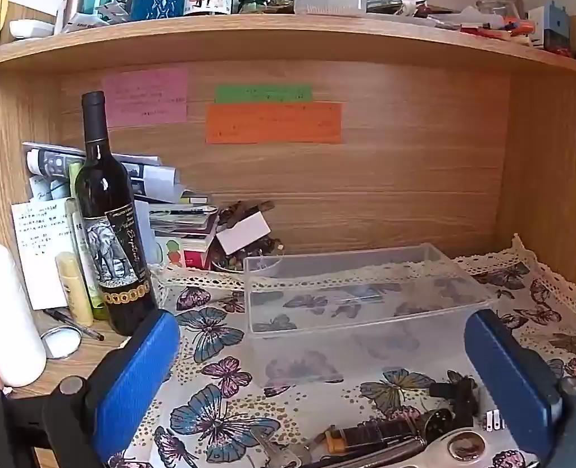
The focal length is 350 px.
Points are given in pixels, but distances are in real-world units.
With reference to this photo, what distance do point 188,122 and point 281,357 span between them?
0.369 m

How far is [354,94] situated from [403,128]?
0.097 metres

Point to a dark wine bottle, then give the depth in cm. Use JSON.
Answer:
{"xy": [112, 222], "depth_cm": 34.4}

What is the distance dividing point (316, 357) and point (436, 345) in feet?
0.423

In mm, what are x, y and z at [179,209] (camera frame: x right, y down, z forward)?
(-144, -31, 441)

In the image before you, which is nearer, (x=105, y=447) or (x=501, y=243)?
(x=105, y=447)

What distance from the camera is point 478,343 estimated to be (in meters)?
0.091

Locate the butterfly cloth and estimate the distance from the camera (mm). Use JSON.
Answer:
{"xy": [221, 413], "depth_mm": 283}

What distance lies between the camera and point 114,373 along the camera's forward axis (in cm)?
7.6

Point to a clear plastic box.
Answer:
(362, 295)

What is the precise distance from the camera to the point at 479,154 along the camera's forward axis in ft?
1.751

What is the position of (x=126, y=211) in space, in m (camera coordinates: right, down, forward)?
(-0.181, -0.023, 0.356)

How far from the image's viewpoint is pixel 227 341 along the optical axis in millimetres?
377

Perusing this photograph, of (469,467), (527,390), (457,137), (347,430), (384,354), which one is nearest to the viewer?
(527,390)

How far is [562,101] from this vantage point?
0.361m

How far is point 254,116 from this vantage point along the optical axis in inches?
19.57

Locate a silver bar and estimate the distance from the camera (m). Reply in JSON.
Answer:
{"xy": [364, 462], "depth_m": 0.217}

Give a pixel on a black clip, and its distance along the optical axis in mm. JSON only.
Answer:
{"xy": [460, 394], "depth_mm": 278}

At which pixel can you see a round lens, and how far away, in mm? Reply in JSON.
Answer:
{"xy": [466, 446], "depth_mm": 198}

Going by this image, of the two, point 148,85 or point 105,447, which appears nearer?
point 105,447

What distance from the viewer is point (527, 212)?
47.9 cm

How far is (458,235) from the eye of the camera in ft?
1.928

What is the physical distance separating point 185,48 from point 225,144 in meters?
0.183
